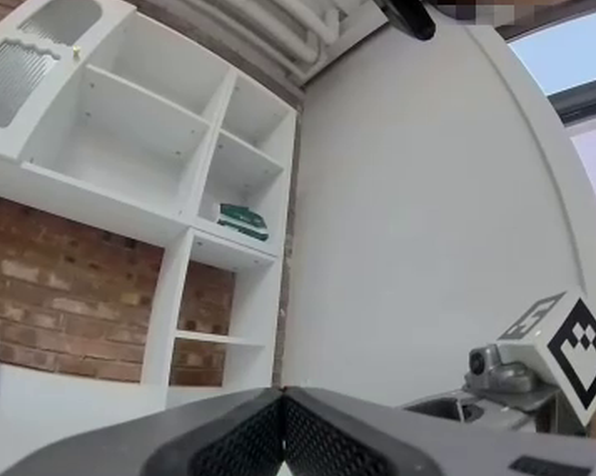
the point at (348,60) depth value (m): 1.491
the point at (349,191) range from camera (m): 1.122
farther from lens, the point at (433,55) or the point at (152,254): point at (433,55)
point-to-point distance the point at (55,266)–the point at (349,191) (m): 1.141
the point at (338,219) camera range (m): 1.114
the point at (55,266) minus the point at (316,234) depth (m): -0.614
